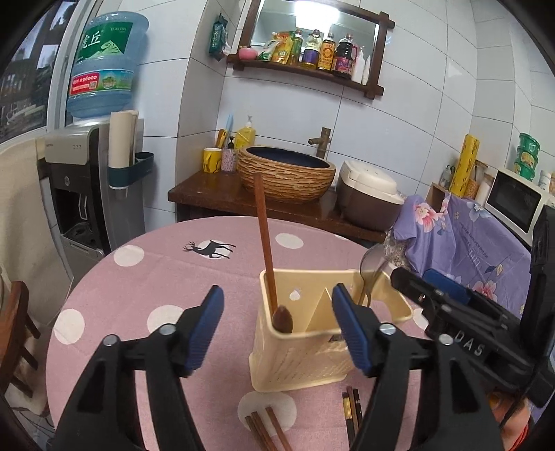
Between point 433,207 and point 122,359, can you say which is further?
point 433,207

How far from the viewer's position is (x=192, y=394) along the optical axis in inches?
7.28

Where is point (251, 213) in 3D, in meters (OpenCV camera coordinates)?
(-0.084, -0.061, 0.678)

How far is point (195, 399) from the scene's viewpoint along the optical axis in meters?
0.180

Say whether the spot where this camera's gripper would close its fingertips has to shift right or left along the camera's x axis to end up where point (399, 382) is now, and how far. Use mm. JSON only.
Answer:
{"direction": "right", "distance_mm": 38}

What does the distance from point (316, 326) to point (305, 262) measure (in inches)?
9.84

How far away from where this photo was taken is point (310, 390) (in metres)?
0.220

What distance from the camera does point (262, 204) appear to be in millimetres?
160

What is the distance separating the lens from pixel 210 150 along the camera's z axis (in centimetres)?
88.2

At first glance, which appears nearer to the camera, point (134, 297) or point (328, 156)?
point (134, 297)

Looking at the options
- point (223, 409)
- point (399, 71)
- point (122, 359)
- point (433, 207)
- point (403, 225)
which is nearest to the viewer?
point (122, 359)

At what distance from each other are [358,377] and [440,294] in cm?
21.7

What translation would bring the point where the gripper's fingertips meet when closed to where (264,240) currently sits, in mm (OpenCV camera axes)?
(-10, -29, 38)

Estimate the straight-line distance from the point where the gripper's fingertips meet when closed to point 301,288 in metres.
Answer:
0.080

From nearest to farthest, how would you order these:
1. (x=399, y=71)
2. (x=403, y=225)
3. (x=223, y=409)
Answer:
(x=223, y=409)
(x=403, y=225)
(x=399, y=71)

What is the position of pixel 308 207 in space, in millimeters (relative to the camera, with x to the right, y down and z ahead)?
(107, -89, 745)

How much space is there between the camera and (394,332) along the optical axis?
0.069 m

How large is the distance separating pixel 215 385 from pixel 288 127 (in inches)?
41.00

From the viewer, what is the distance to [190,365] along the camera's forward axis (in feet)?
0.208

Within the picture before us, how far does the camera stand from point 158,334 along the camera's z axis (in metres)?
0.069

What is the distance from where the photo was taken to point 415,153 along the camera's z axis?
0.952m

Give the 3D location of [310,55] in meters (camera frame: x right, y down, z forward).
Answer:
(0.148, -0.789, 0.695)

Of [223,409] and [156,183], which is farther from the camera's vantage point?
[156,183]

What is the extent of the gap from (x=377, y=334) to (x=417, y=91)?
1285mm

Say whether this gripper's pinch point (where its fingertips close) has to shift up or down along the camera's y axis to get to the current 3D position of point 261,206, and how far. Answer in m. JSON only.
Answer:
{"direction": "up", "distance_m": 0.055}

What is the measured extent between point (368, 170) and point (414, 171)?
2.070 ft

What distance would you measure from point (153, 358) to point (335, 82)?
111.1 centimetres
